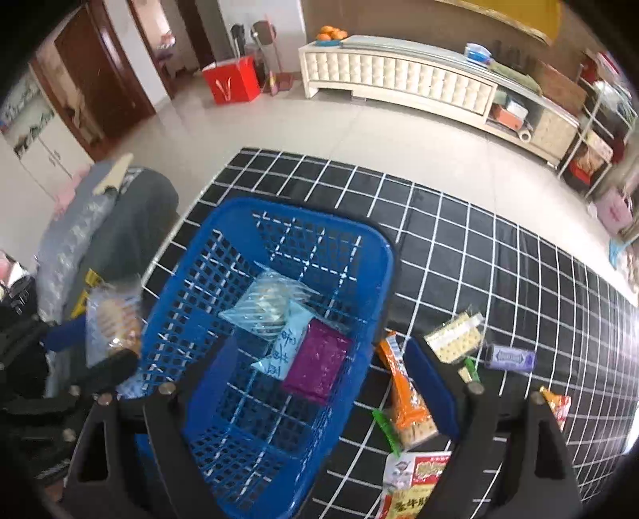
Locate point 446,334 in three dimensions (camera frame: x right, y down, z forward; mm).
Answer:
(145, 73, 249)

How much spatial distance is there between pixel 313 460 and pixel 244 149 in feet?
1.729

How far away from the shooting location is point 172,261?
356 mm

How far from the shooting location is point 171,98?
74.46 inches

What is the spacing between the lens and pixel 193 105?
5.322 ft

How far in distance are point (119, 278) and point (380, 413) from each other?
0.664m

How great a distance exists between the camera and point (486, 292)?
278 mm

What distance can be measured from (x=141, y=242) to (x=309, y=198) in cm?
49.1

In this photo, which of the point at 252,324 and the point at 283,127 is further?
the point at 283,127

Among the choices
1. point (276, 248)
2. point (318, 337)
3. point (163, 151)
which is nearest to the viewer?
point (318, 337)

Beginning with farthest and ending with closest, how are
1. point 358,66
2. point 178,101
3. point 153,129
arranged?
point 178,101
point 153,129
point 358,66

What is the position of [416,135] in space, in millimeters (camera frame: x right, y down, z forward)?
(499, -703, 1063)

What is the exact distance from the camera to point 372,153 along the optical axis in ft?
3.384

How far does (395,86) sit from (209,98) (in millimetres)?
1602

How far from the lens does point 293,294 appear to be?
0.263 meters

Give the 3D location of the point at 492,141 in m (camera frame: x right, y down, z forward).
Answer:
(1.010, -0.757, 1.019)

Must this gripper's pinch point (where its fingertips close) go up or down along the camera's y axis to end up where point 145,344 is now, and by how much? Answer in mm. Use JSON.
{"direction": "down", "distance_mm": 28}

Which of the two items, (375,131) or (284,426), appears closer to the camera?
(284,426)

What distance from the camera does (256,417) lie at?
248mm

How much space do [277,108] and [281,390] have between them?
1.608 metres

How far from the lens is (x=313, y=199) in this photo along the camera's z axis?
0.370 meters

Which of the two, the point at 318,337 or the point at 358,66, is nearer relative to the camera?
the point at 318,337

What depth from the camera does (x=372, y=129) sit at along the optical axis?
1.111 metres

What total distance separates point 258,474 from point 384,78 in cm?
162.4

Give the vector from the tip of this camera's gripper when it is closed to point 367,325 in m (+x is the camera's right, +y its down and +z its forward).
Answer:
(0.031, 0.000, 0.032)

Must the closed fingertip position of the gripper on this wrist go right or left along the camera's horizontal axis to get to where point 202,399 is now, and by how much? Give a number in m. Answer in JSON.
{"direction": "left", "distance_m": 0.044}

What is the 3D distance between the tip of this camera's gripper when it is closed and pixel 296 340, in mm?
110
